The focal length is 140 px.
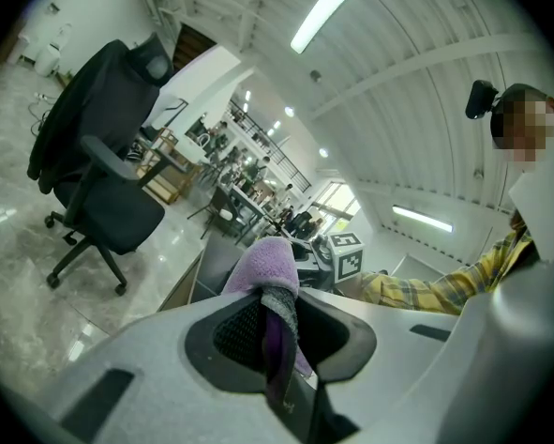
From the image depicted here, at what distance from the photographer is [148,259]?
87.4cm

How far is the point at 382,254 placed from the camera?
141.83 inches

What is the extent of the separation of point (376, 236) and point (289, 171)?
383.1 cm

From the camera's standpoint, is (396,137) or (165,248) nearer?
(165,248)

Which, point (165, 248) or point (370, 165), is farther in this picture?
point (370, 165)

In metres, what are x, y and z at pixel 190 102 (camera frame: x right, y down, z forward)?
(-1.406, -1.954, 1.682)

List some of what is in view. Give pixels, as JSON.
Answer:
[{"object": "purple cloth", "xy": [266, 265]}]

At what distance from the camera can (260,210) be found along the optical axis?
2.478 m

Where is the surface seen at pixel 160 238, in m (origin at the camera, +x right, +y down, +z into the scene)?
(-1.129, 0.171, 1.147)

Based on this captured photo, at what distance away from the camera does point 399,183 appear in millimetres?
2193

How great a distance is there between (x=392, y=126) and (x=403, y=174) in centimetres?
92.7

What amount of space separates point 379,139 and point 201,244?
3086mm

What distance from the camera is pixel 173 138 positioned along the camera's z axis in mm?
1572

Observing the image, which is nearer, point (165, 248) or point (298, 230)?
point (165, 248)

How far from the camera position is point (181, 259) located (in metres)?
1.194

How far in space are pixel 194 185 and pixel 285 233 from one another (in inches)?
77.84

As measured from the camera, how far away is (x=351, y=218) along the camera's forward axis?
499.6 cm

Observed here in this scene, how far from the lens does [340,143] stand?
2.628 metres
